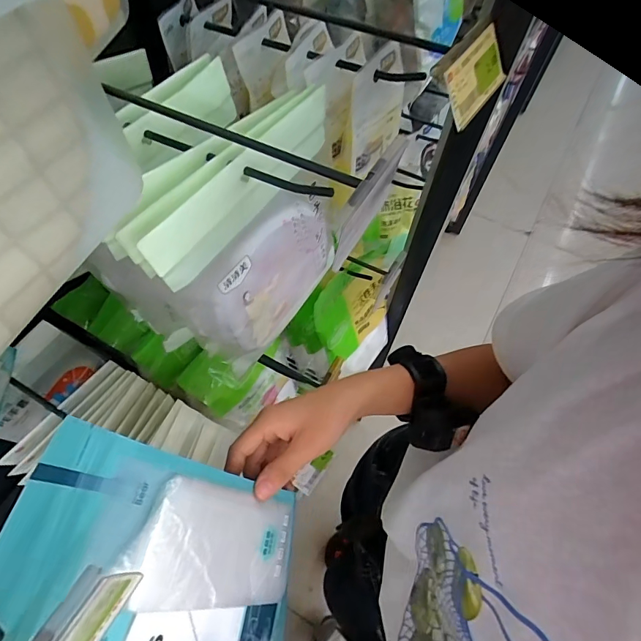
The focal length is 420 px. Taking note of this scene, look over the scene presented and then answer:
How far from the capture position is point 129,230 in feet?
0.840

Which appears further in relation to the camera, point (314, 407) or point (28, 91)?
point (314, 407)

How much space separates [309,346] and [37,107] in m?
0.538

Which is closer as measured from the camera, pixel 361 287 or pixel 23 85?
pixel 23 85

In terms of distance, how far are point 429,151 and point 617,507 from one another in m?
0.615

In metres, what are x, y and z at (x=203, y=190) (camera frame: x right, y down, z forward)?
(-0.075, -0.083, 0.267)

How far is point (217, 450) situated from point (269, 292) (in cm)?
22.8

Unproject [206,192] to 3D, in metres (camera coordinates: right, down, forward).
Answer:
(-0.074, -0.083, 0.270)

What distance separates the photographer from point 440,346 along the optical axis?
2265mm

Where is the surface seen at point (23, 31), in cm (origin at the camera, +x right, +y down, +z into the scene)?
(-8.3, -8.1, 11.7)

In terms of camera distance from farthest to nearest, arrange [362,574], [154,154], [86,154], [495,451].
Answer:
[362,574], [154,154], [495,451], [86,154]

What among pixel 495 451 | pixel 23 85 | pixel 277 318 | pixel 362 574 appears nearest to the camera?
pixel 23 85

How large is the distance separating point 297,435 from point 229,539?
8.7cm

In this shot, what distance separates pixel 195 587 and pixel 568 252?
1959 millimetres

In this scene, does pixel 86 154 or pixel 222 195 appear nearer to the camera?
pixel 86 154

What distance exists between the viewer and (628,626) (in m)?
0.175

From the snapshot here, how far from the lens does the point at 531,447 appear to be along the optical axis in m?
0.245

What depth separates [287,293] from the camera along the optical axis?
412 mm

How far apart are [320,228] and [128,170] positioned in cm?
23.4

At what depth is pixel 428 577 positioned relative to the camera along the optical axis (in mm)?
332

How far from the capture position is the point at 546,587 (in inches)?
8.43

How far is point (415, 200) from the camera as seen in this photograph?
0.656m

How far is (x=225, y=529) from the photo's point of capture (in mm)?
292
